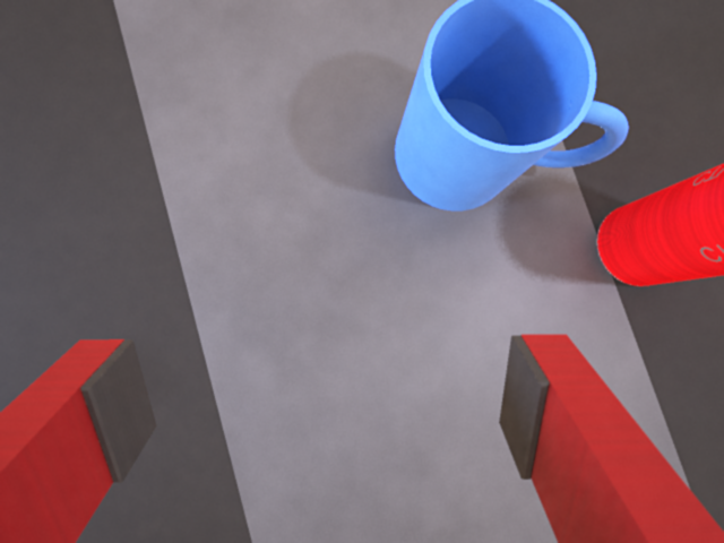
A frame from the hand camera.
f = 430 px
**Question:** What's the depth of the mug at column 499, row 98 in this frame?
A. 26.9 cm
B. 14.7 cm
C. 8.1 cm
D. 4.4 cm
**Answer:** A. 26.9 cm

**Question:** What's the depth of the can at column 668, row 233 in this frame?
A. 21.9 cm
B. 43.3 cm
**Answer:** A. 21.9 cm

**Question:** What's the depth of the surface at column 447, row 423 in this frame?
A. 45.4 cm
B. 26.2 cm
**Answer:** B. 26.2 cm

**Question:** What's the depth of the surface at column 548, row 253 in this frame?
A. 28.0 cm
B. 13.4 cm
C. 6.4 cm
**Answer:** A. 28.0 cm

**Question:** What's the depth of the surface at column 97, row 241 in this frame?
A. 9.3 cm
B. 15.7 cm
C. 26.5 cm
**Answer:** C. 26.5 cm

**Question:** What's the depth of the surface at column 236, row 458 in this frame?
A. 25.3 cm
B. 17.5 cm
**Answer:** A. 25.3 cm

